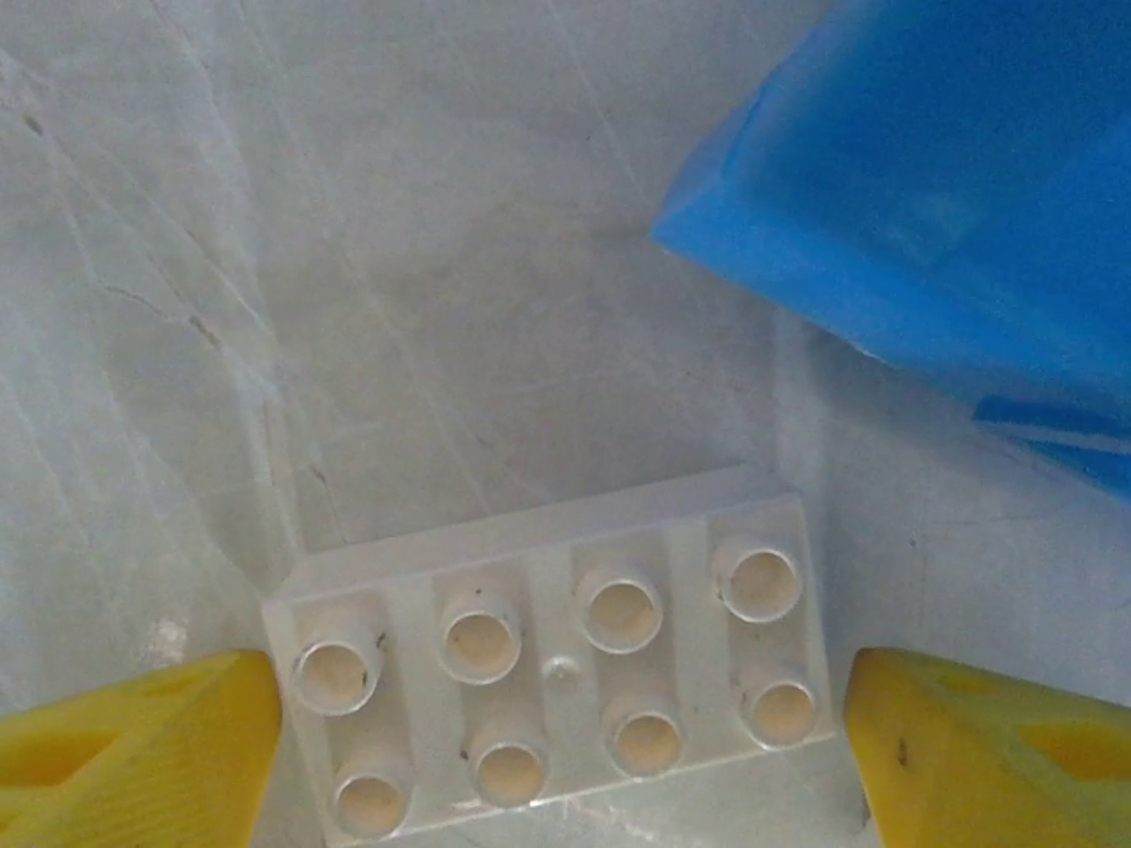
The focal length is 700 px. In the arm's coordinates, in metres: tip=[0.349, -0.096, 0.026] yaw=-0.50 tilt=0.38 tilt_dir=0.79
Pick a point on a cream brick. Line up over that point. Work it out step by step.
Cream brick: at (546, 698)
Going straight down, the gripper lands at: (561, 688)
Offset right in the picture ≈ -0.003 m
Offset up in the picture ≈ 0.004 m
Picture right, in the arm's axes = (cos(yaw), sin(yaw)) = (cos(-0.50), sin(-0.50)) = (0.878, -0.479)
Picture up, in the arm's axes = (-sin(yaw), cos(yaw)) = (0.479, 0.878)
Move = offset right * picture right + offset up * picture up = -0.003 * (0.878, -0.479) + 0.004 * (0.479, 0.878) = (-0.001, 0.005) m
New position = tip + move = (0.349, -0.096) + (-0.001, 0.005) = (0.348, -0.091) m
Length of the move = sqrt((-0.001)^2 + 0.005^2) = 0.005 m
Lined up to begin with (within 0.02 m)? 0.005 < 0.02, so yes
